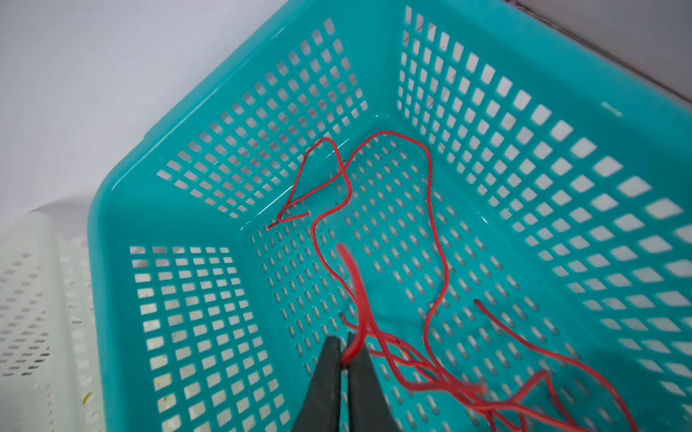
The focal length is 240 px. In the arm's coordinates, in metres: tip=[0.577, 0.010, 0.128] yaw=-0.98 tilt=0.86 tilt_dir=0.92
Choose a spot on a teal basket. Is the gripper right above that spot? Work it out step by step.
Teal basket: at (560, 147)
Spot straight below the gripper: (387, 323)
Gap right in the image ≈ 0.098 m
Gap up in the image ≈ 0.076 m
Image right, in the arm's axes = (cos(yaw), sin(yaw)) = (cos(-0.98), sin(-0.98)) = (0.557, -0.830)
Image up, in the arm's axes = (-sin(yaw), cos(yaw)) = (0.830, 0.557)
Move = gap right · image right + gap up · image up = 0.098 · (0.557, -0.830) + 0.076 · (0.830, 0.557) = (0.118, -0.039) m
New position = tip + move = (0.577, 0.010) + (0.118, -0.039) = (0.695, -0.029) m
Length of the move = √(0.118² + (-0.039)²) = 0.124 m
Lined up (within 0.02 m)? 0.124 ≥ 0.02, so no
